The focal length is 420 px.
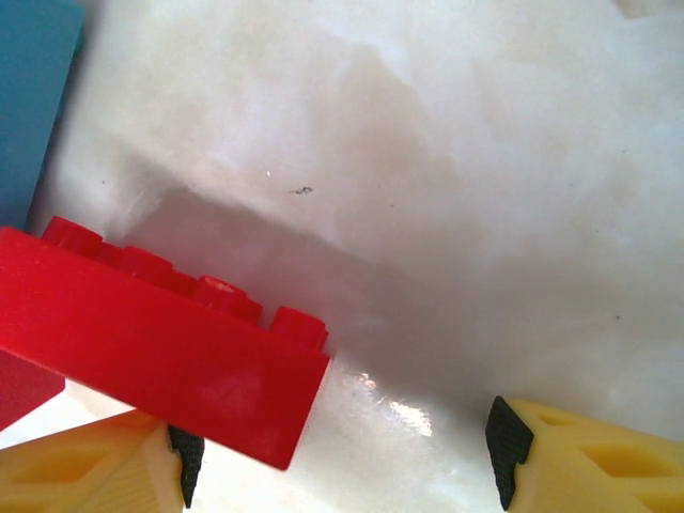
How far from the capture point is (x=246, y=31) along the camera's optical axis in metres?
0.084

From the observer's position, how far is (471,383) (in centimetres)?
9.4

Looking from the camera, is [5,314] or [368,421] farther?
[368,421]

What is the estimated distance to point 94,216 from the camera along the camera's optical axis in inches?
3.98

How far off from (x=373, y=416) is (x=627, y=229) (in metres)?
0.067

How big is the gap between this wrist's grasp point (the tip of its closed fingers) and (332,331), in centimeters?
2.0

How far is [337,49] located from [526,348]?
0.239ft

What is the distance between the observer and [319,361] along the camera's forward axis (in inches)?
2.70

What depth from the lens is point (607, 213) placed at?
0.263 ft

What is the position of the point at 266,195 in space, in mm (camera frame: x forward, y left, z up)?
(92, 16, 14)

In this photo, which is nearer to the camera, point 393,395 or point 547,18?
point 547,18

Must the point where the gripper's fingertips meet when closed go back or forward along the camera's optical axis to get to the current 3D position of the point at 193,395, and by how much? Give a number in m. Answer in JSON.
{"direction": "back", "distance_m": 0.024}

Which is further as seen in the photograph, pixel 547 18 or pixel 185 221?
pixel 185 221

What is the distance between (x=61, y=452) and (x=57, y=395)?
0.192 ft

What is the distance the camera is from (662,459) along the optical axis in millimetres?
64

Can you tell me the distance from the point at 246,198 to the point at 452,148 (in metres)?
0.045

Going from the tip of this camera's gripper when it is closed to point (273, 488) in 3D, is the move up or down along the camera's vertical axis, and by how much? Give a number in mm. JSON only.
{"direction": "down", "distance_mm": 25}

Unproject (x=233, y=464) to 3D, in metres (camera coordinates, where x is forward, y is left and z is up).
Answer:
(0.112, 0.029, -0.054)

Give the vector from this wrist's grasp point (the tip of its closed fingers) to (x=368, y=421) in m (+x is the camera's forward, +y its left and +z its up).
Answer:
(0.008, -0.006, -0.003)

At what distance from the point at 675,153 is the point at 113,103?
0.114 m

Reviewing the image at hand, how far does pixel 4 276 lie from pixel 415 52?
8.5 centimetres

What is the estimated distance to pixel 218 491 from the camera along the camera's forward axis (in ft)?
0.377

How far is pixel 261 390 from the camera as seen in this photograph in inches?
2.71

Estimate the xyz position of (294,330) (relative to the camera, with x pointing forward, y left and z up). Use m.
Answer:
(0.078, 0.009, -0.013)

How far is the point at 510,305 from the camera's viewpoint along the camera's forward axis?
0.088 metres
